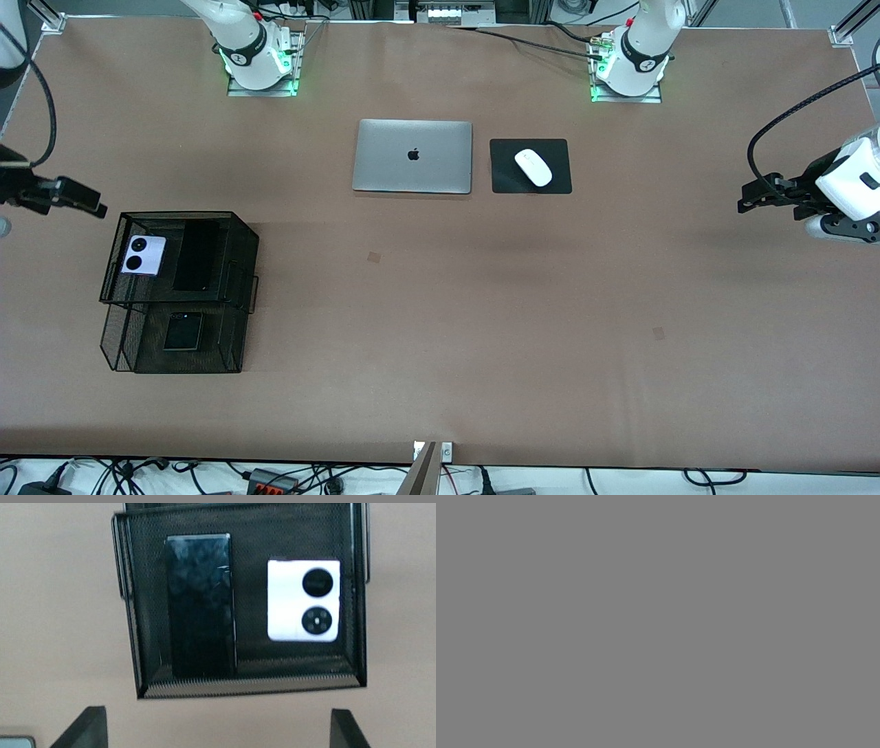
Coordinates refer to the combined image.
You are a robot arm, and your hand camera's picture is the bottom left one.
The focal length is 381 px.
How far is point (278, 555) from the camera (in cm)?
52.9
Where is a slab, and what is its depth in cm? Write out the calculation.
Location: (200, 603)
Edge pixels: (196, 536), (201, 677)
Apparent span = √((201 − 196)² + (677 − 536)²) = 141 px
Actual span ≈ 15.8 cm
Depth = focal length × actual span ÷ apparent span = 381 × 15.8 ÷ 141 = 42.7 cm
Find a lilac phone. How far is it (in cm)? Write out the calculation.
Location: (303, 600)
Edge pixels: (303, 560), (303, 641)
Apparent span = 641 − 560 = 81 px
Actual span ≈ 8.5 cm
Depth = focal length × actual span ÷ apparent span = 381 × 8.5 ÷ 81 = 40.0 cm
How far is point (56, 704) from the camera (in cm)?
57.2
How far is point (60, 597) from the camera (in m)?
0.55
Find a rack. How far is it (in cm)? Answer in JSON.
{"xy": [352, 547], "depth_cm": 40.7}
